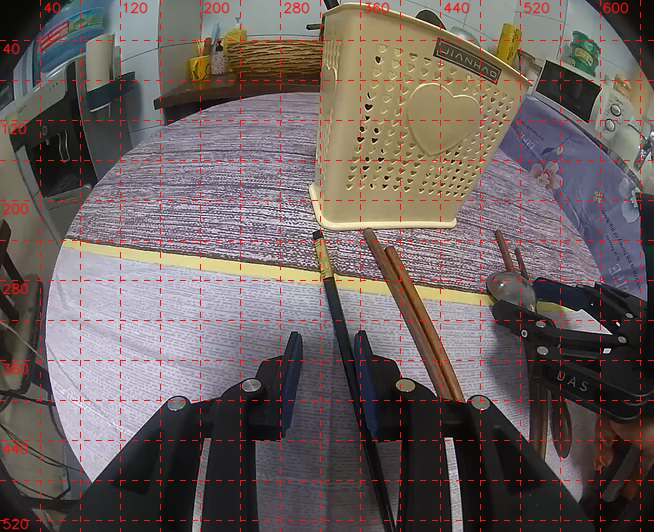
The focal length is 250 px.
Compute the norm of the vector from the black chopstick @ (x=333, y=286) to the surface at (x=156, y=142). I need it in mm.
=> About 335 mm.
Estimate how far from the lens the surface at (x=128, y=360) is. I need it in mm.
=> It's roughly 105 mm from the lens.
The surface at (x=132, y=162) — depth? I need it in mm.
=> 230 mm or so.
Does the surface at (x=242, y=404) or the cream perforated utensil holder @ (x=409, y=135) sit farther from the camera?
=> The cream perforated utensil holder @ (x=409, y=135) sits farther back.
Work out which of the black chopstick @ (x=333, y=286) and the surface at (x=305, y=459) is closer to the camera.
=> The surface at (x=305, y=459).
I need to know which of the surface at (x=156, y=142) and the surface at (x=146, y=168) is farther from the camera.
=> Looks like the surface at (x=156, y=142).
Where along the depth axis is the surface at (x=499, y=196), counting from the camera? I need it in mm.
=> Roughly 277 mm from the viewpoint.
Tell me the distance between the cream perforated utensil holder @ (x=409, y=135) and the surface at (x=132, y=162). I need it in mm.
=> Close to 328 mm.
